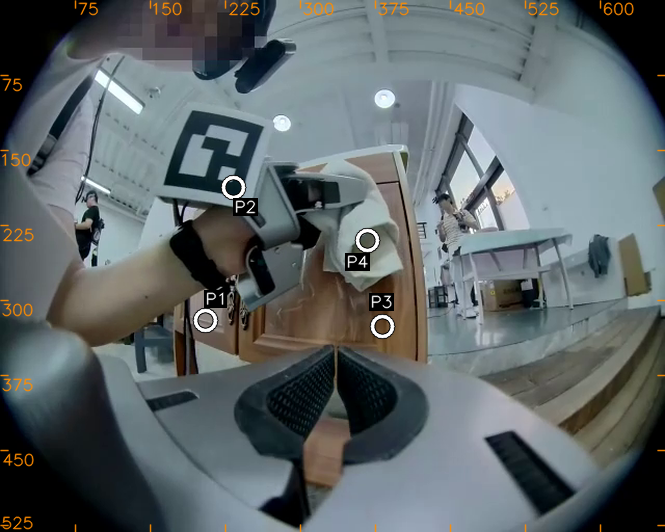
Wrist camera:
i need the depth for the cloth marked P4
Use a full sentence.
The distance between the camera and the cloth marked P4 comes out to 18.0 centimetres.
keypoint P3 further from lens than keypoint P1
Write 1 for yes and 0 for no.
0
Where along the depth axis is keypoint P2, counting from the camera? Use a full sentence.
Measured from the camera, keypoint P2 is 9.0 centimetres away.
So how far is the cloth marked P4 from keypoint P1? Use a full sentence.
The actual distance between the cloth marked P4 and keypoint P1 is close to 40.5 centimetres.
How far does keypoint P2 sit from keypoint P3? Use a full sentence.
Measured in 3D, the distance from keypoint P3 to keypoint P2 is 21.3 centimetres.
